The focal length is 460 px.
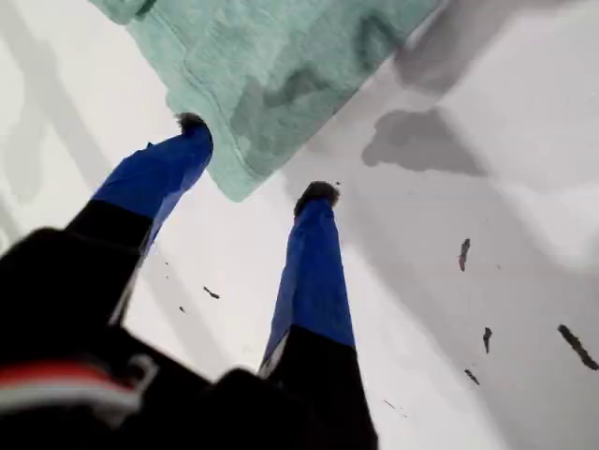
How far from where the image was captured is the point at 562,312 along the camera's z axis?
13.4 centimetres

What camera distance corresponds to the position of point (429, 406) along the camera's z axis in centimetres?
17.9

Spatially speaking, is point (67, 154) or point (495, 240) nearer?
point (495, 240)

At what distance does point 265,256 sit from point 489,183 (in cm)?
10.2

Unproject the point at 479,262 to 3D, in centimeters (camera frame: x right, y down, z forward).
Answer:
(5.6, 1.1, 14.2)

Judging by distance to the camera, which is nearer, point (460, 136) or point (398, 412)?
point (460, 136)

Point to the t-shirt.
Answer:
[271,65]

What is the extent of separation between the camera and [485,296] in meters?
0.15

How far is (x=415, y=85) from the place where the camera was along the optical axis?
0.13 metres

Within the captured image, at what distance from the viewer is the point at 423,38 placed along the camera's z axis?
126 millimetres

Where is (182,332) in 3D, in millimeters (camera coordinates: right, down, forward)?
(-66, 63, 269)

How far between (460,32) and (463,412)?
0.13m

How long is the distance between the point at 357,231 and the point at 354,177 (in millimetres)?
20

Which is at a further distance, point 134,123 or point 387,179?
point 134,123

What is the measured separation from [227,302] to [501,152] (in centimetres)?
15.1

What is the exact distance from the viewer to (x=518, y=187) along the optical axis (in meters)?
0.13

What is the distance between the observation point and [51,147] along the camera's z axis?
27.3cm

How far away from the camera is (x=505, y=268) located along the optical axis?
138mm
